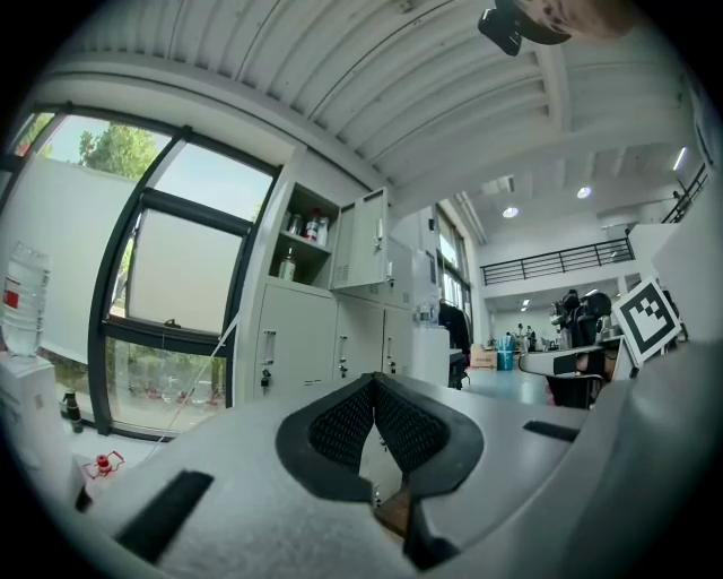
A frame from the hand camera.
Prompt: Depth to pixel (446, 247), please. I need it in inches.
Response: The depth is 167.6 in.

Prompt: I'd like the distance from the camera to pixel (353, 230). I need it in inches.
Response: That's 27.2 in.

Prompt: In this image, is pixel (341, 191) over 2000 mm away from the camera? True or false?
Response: False

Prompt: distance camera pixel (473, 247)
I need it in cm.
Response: I'd estimate 545.1 cm.

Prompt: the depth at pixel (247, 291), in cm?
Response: Depth: 65.6 cm.

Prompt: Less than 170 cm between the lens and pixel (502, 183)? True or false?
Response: False

